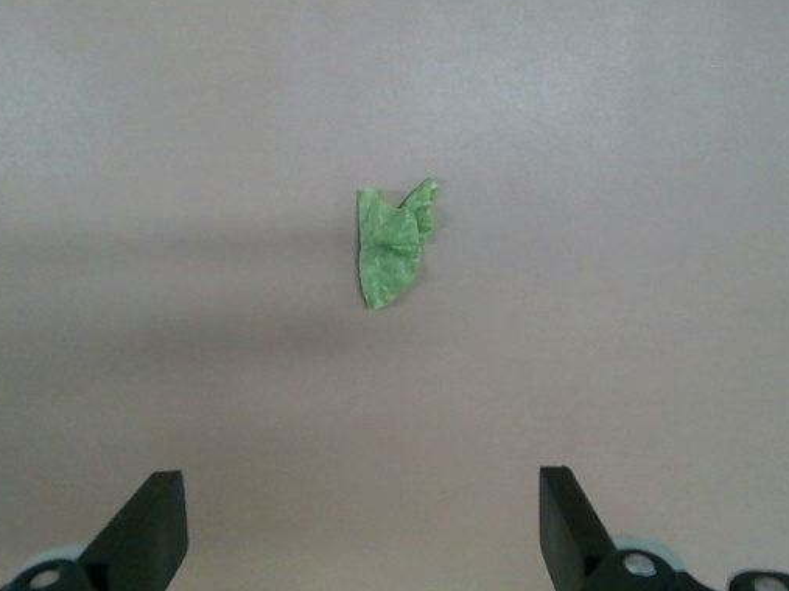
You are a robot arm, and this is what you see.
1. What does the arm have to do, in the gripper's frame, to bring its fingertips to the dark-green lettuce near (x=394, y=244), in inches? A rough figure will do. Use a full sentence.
The hand-frame displacement from the fingertips to the dark-green lettuce near (x=394, y=244) is 0 inches to the right, 1 inch up and 16 inches forward.
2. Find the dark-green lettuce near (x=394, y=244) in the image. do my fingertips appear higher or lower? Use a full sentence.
The fingertips are lower in the image.
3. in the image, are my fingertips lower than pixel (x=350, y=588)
No.
